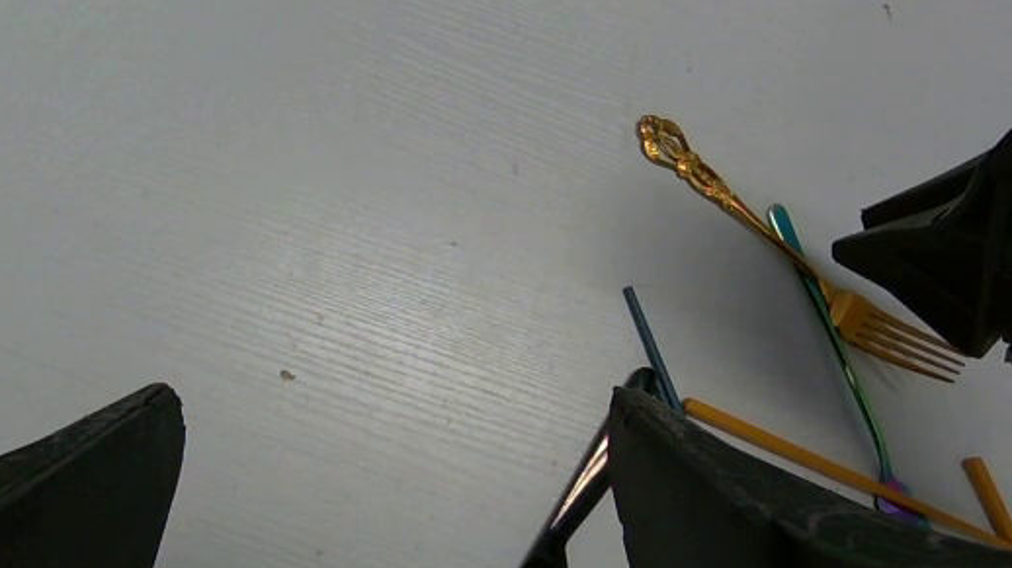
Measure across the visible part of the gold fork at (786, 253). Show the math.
Actual span ≈ 21.2 cm
Endpoints: (637, 133), (946, 381)
Span in the image = √((946 - 637)² + (381 - 133)²) = 396 px
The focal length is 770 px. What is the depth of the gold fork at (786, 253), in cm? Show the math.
Depth = focal length · actual span / span in the image = 770 · 21.2 / 396 = 41.2 cm
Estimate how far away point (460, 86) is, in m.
0.394
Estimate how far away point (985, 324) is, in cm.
29.4
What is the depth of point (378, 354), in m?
0.359
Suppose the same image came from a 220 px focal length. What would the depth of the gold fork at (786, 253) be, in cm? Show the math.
Depth = focal length · actual span / span in the image = 220 · 21.2 / 396 = 11.8 cm
